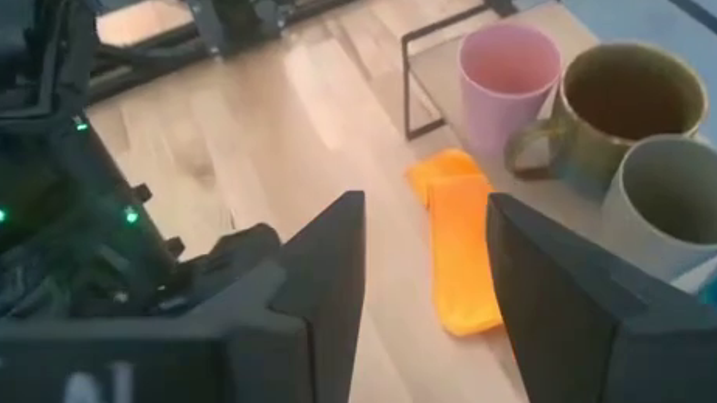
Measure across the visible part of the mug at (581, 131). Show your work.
Real span ≈ 15.1 cm
Edges: (517, 176), (682, 62)
Span in the image = √((682 − 517)² + (176 − 62)²) = 201 px
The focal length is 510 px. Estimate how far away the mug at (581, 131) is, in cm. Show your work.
Distance = focal length × real span / span in the image = 510 × 15.1 / 201 = 38.3 cm
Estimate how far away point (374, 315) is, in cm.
54.1
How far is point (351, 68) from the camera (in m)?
0.749
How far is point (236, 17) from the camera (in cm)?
74.6
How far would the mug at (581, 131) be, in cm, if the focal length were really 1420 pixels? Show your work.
Distance = focal length × real span / span in the image = 1420 × 15.1 / 201 = 106.7 cm
